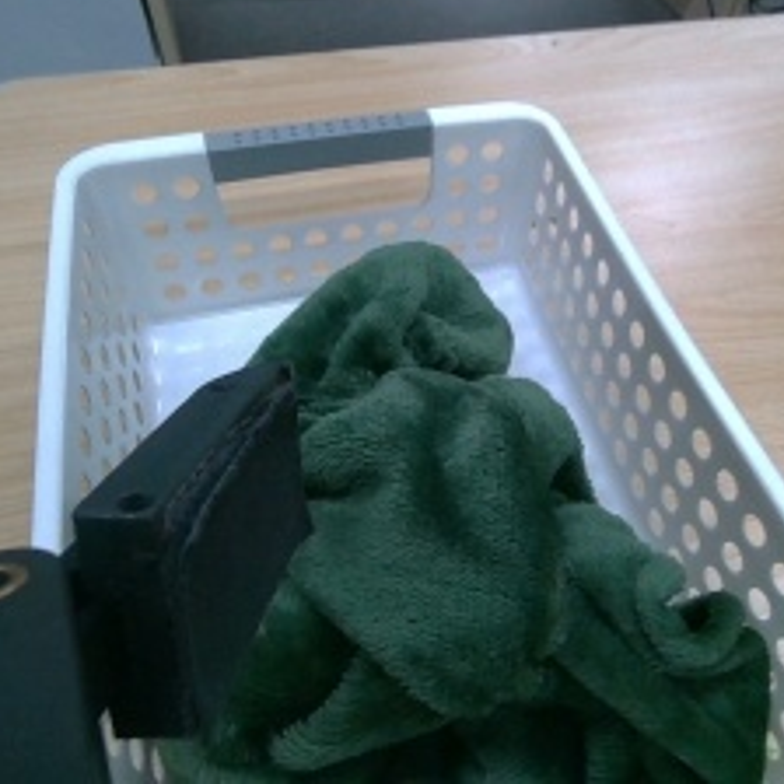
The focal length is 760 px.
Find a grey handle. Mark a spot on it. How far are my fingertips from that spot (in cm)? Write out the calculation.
Where the fingertips would meet: at (551, 414), depth: about 11.4 cm
Grey handle: at (260, 152), depth: about 26.3 cm
Forward = object depth - fingertip depth = 26.3 - 11.4 = 14.9 cm
Right of the fingertips: about -8.8 cm
Down from the fingertips: about -8.1 cm
Distance = sqrt(forward^2 + right^2 + down^2) = sqrt(14.9^2 + (-8.8)^2 + (-8.1)^2) = 19.1 cm
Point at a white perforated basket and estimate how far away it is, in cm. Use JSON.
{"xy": [180, 281], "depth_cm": 28.8}
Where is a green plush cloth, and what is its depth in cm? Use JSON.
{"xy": [484, 649], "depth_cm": 15.3}
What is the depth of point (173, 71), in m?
0.416
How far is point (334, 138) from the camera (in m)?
0.268
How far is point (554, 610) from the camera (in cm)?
16.2
